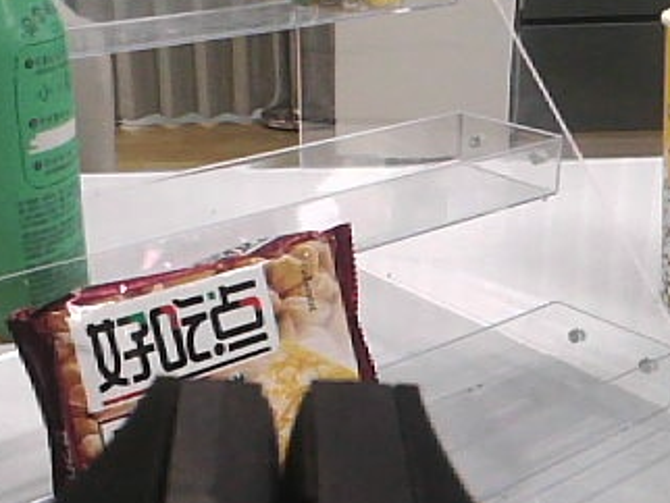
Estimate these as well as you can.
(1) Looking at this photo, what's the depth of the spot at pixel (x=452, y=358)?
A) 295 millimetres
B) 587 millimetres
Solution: B
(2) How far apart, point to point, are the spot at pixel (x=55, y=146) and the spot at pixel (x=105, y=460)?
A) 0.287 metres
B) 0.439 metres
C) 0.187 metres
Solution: A
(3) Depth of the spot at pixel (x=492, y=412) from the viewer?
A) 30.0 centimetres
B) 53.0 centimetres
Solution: B
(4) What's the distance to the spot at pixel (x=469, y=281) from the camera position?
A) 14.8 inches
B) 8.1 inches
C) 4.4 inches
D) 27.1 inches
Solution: D
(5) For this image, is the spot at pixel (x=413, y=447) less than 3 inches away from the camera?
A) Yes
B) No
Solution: B
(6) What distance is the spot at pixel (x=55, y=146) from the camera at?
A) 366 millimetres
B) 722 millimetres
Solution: A
